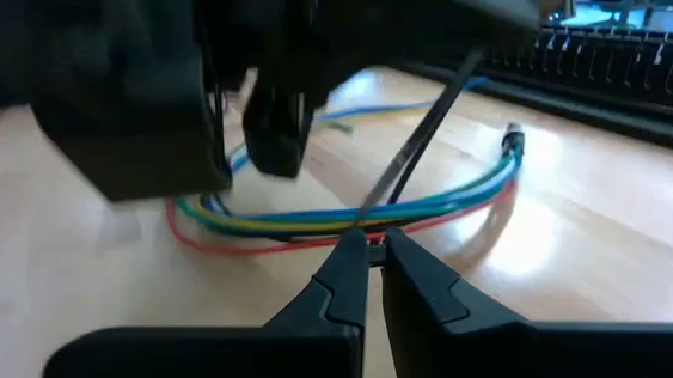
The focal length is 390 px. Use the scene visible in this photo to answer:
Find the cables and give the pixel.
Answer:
(325, 221)

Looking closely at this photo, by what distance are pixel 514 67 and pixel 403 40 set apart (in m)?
0.289

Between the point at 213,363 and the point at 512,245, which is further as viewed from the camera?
the point at 512,245

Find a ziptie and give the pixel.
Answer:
(426, 138)

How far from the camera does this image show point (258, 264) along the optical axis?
6.17 inches

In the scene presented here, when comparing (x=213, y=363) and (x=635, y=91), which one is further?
(x=635, y=91)

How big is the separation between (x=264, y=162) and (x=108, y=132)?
0.102m

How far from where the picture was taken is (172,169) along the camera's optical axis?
0.299 ft

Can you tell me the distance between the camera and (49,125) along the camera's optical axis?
0.077 meters

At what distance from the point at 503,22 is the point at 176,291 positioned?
0.487 feet

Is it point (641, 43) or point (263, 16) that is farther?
point (641, 43)

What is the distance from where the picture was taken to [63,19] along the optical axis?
68 millimetres

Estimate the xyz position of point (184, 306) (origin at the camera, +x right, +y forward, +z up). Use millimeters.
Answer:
(-54, 139, -42)

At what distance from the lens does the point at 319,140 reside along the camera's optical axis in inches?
10.44

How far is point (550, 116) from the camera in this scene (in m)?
0.282

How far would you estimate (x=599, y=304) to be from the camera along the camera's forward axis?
0.422ft

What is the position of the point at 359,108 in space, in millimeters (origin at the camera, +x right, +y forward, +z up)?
(19, 316, 66)

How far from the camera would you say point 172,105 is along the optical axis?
0.077 meters
